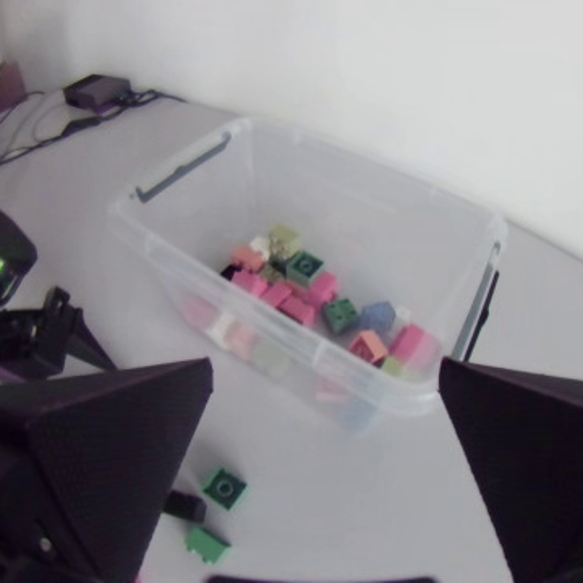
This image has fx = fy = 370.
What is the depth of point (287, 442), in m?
0.32
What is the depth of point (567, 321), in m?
0.43
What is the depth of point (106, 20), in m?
0.72
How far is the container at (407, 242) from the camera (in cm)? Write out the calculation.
Physical span ~ 21.9 cm
Edge pixels: (251, 361), (343, 150)
Apparent span = sqrt((343 - 251)**2 + (361 - 150)**2) = 230 px
Distance = focal length * physical span / apparent span = 370 * 21.9 / 230 = 35.2 cm
